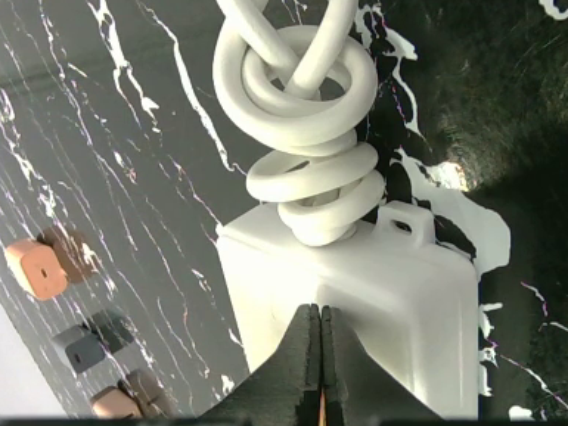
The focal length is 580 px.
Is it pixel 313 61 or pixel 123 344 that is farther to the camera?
pixel 123 344

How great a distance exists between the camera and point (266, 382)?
0.304 ft

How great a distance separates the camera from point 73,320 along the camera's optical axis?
538mm

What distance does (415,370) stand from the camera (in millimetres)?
131

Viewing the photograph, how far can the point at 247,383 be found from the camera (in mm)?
93

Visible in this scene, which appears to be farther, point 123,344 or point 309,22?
point 123,344

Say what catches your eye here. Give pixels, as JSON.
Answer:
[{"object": "coiled cord", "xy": [294, 106]}]

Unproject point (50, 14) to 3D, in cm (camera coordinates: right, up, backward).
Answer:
(-10.7, 9.2, -28.0)

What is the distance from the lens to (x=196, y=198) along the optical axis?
247mm

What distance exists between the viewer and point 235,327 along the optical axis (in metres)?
0.275

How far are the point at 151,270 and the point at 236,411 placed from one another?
0.256 m

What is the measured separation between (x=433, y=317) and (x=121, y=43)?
174 mm

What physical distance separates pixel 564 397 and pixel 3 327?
89.5cm

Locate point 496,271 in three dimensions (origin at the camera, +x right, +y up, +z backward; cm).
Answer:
(5.3, -1.5, -14.1)

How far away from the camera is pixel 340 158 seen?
0.456ft

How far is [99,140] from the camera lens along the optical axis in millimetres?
302

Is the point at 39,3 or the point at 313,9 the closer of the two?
the point at 313,9

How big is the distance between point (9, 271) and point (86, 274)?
28.9cm
